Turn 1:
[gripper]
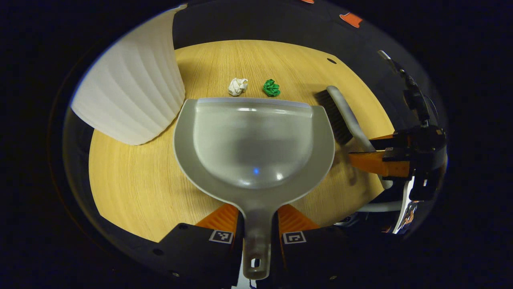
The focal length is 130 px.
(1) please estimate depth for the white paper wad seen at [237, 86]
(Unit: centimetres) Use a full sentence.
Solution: In camera coordinates, the white paper wad seen at [237, 86] has a depth of 20.1 centimetres.
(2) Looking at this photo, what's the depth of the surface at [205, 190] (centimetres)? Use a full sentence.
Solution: The depth of the surface at [205, 190] is 11.0 centimetres.
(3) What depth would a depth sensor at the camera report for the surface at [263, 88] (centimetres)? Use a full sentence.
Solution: The surface at [263, 88] appears at a camera distance of 24.9 centimetres.
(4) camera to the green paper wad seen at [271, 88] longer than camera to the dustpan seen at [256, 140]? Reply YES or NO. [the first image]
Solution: YES.
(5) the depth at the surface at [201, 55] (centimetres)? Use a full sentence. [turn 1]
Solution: The surface at [201, 55] is at a depth of 28.2 centimetres.
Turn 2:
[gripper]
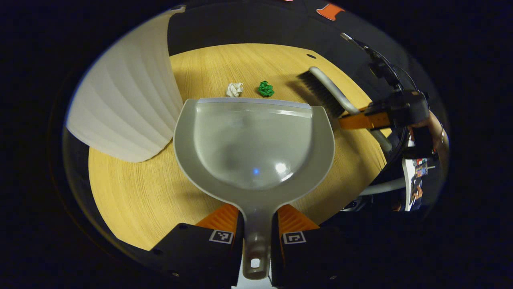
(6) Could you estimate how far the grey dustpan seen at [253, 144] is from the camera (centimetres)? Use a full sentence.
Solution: The image puts the grey dustpan seen at [253, 144] at a depth of 16.1 centimetres.
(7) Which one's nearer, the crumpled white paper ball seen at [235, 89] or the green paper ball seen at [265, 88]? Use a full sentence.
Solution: Between the crumpled white paper ball seen at [235, 89] and the green paper ball seen at [265, 88], the one that comes first in depth is the crumpled white paper ball.
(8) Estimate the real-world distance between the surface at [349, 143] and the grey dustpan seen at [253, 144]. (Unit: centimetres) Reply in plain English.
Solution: Straight-line distance, the surface at [349, 143] to the grey dustpan seen at [253, 144]: 23.6 centimetres.
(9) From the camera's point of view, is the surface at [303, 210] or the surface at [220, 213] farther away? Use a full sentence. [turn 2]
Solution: Depth comparison of the surface at [220, 213] and the surface at [303, 210]: the farther is the surface at [303, 210].
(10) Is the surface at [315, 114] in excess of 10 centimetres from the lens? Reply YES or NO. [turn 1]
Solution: YES.
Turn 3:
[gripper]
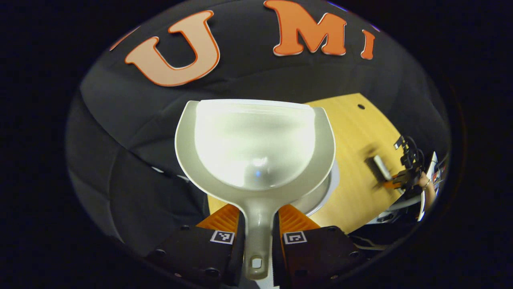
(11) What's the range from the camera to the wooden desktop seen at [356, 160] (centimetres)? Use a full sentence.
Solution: The wooden desktop seen at [356, 160] lies at roughly 36.5 centimetres from the camera.
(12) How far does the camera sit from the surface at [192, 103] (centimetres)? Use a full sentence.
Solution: In camera coordinates, the surface at [192, 103] has a depth of 15.1 centimetres.
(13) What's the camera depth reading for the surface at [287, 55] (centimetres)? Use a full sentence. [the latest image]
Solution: The image puts the surface at [287, 55] at a depth of 29.7 centimetres.
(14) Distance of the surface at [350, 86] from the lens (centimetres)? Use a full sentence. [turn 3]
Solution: The estimated depth of the surface at [350, 86] from the camera is 43.7 centimetres.
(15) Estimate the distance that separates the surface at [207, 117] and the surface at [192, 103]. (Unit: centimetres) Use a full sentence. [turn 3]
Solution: As the crow flies, the surface at [207, 117] to the surface at [192, 103] is 3.3 centimetres.
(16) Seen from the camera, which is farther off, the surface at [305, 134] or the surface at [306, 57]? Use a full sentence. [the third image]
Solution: Comparing the surface at [305, 134] with the surface at [306, 57], the object at greater depth is the surface at [306, 57].
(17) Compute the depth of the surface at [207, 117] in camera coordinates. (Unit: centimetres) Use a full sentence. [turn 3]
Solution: The distance between the lens and the surface at [207, 117] is 16.3 centimetres.
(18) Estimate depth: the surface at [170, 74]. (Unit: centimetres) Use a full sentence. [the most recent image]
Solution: In camera coordinates, the surface at [170, 74] has a depth of 26.0 centimetres.
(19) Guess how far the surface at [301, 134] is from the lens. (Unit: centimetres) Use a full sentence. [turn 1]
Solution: Judging by eye, the surface at [301, 134] is 17.3 centimetres from the camera.
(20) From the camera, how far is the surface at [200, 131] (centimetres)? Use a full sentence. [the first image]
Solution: The camera is separated from the surface at [200, 131] by 16.2 centimetres.
